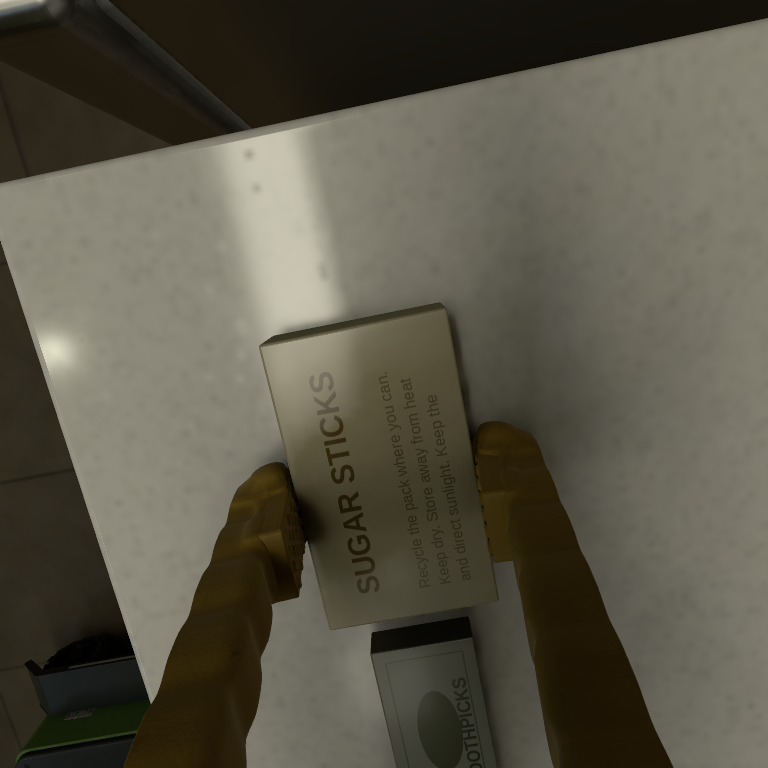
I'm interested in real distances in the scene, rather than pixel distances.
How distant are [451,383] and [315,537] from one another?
0.06 metres

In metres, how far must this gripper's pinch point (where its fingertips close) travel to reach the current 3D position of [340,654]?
0.07

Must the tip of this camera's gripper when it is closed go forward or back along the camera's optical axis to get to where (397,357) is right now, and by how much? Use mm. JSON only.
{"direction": "back", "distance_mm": 18}

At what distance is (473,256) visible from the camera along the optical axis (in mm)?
166

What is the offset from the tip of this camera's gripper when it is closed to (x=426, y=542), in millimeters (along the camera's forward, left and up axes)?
(-7, -10, -14)

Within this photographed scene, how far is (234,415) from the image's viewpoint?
0.580 ft

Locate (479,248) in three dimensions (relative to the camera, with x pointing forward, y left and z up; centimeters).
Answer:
(16.5, -2.7, 3.8)

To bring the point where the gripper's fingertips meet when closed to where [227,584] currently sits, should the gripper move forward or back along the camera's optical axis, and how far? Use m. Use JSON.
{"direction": "back", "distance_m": 0.053}

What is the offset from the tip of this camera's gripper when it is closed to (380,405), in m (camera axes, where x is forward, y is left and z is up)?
(-0.015, 0.002, 0.024)

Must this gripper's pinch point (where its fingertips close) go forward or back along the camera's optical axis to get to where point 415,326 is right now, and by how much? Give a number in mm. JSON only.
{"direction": "back", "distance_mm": 20}

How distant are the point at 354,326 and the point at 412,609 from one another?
82 mm

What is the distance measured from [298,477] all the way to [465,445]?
0.05 meters

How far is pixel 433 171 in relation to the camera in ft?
0.53

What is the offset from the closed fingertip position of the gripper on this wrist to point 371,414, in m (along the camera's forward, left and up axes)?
(-0.015, 0.005, 0.021)

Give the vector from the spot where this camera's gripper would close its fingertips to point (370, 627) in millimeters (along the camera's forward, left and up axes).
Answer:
(21, 6, -49)

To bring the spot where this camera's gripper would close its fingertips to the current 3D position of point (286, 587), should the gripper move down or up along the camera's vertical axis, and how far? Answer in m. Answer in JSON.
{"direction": "down", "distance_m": 0.018}

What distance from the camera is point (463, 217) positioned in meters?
0.16

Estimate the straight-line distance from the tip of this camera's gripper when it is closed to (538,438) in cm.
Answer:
4.7

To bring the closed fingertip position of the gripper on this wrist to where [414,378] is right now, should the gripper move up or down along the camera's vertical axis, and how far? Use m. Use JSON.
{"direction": "up", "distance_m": 0.031}

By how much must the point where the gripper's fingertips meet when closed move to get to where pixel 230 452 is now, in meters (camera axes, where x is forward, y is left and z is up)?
(0.008, 0.048, 0.009)
